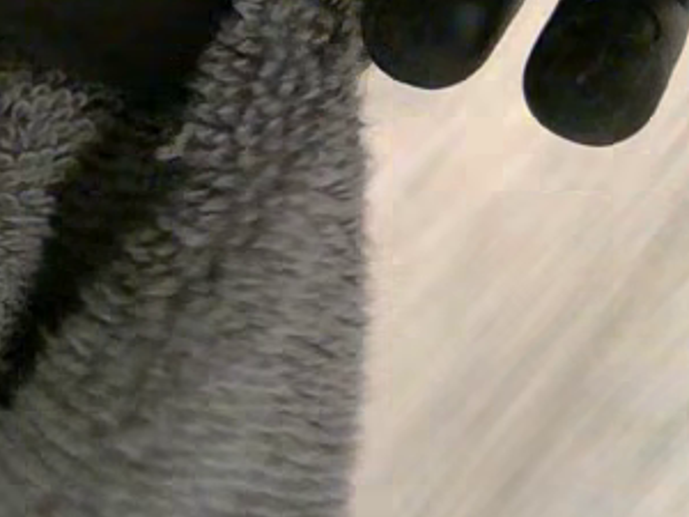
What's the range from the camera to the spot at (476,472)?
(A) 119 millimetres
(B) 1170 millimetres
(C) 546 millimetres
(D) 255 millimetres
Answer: C
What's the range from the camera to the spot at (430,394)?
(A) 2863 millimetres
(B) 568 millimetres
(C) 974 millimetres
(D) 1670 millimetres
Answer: B
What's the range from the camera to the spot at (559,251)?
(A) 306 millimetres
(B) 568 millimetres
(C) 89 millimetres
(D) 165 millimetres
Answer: B
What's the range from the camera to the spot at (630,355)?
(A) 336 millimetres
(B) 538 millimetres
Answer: B
